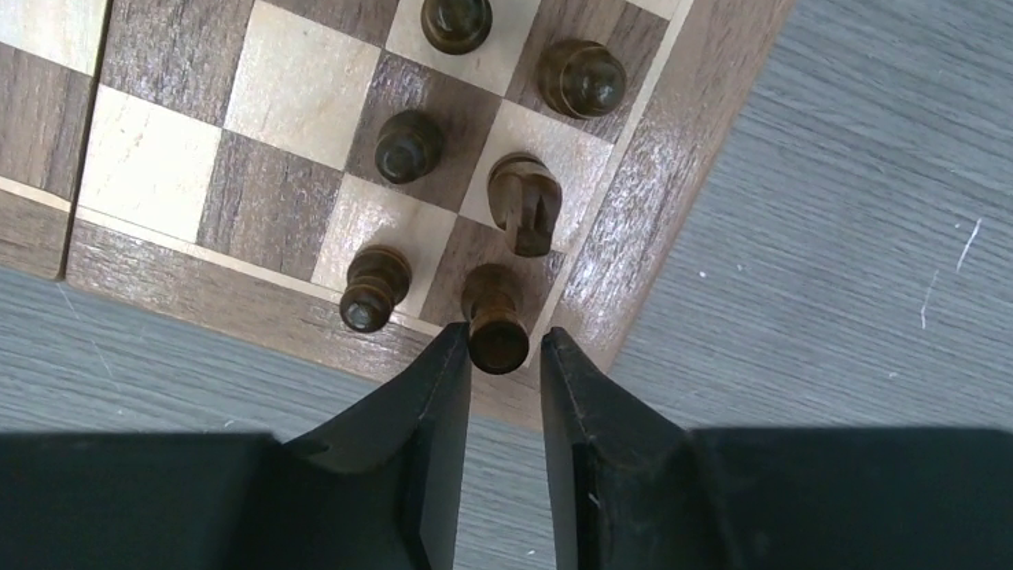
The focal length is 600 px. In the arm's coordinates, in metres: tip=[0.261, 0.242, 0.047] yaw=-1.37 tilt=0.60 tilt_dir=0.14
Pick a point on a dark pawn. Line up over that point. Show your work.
Dark pawn: pixel (455, 11)
Spot straight below the gripper: (502, 338)
Error right in the image: about -0.009 m
Error up in the image: about 0.074 m
Image right, in the arm's axes = (cos(yaw), sin(yaw)) = (cos(-1.37), sin(-1.37)) = (0.199, -0.980)
Image up, in the arm's axes = (-sin(yaw), cos(yaw)) = (0.980, 0.199)
Move = error right * image right + error up * image up = -0.009 * (0.199, -0.980) + 0.074 * (0.980, 0.199) = (0.071, 0.024) m
New position = tip + move = (0.261, 0.242) + (0.071, 0.024) = (0.332, 0.266) m
Distance to move = sqrt(0.071^2 + 0.024^2) = 0.075 m
Lined up already (within 0.02 m)? 0.075 >= 0.02, so no
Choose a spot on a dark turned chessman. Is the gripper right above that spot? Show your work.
Dark turned chessman: pixel (579, 70)
Spot straight below the gripper: (502, 338)
Error right in the image: about 0.013 m
Error up in the image: about 0.063 m
Image right, in the arm's axes = (cos(yaw), sin(yaw)) = (cos(-1.37), sin(-1.37)) = (0.199, -0.980)
Image up, in the arm's axes = (-sin(yaw), cos(yaw)) = (0.980, 0.199)
Move = error right * image right + error up * image up = 0.013 * (0.199, -0.980) + 0.063 * (0.980, 0.199) = (0.064, 0.000) m
New position = tip + move = (0.261, 0.242) + (0.064, 0.000) = (0.325, 0.242) m
Distance to move = sqrt(0.064^2 + 0.000^2) = 0.064 m
Lined up (within 0.02 m)? 0.064 >= 0.02, so no
